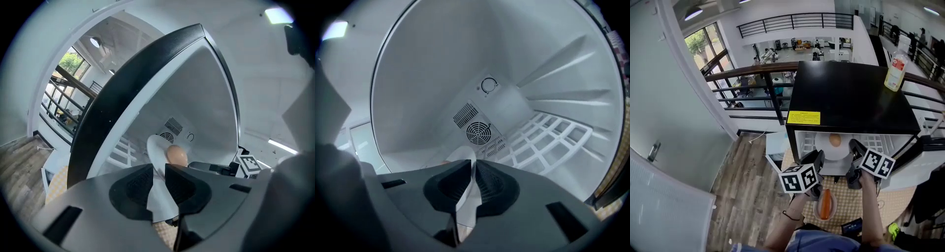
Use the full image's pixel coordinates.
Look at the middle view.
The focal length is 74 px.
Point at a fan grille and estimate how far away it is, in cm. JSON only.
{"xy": [477, 132], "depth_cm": 24.5}
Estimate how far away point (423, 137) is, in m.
0.26
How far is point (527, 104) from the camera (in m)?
0.18
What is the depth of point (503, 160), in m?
0.13
